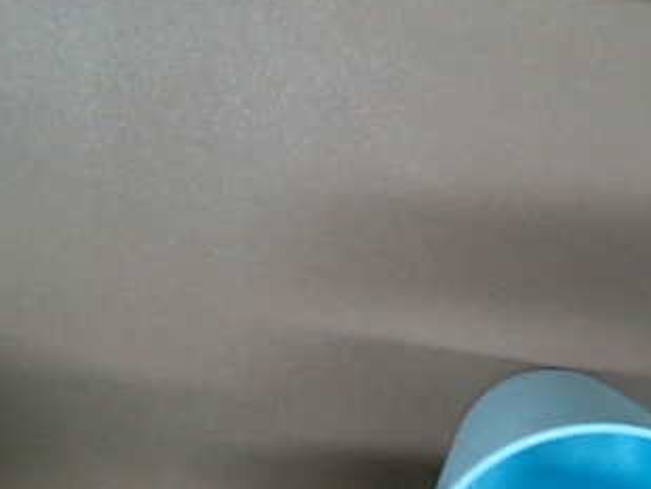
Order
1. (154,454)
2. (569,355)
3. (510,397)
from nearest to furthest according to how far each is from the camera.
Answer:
(510,397) → (569,355) → (154,454)

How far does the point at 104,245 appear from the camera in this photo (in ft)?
0.815

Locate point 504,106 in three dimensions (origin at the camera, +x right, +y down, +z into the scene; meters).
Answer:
(0.050, -0.038, 0.228)

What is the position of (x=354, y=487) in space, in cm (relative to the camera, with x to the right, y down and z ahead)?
(0.9, 7.4, 24.5)

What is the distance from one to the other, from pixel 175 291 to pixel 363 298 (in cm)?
5.5

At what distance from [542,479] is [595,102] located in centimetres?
11.1

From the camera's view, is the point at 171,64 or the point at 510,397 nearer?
the point at 510,397

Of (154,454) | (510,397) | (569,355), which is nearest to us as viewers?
(510,397)

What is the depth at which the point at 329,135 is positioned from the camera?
0.773 ft

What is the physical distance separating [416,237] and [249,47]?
0.070 metres

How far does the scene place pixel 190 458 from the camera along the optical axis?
25.2cm

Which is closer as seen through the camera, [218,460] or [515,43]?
[515,43]

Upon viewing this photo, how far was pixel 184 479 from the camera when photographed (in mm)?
253

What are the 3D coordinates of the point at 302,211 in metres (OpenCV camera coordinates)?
(-0.006, -0.009, 0.239)

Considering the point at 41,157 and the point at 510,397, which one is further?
the point at 41,157

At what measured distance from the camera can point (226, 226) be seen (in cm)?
24.3

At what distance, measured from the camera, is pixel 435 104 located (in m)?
0.230

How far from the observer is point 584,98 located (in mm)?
224

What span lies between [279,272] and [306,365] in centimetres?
2.9

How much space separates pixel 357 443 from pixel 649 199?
0.367 feet

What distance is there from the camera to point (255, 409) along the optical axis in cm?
24.7

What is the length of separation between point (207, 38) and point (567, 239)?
4.57 inches

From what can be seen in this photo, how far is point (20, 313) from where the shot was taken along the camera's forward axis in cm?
25.4
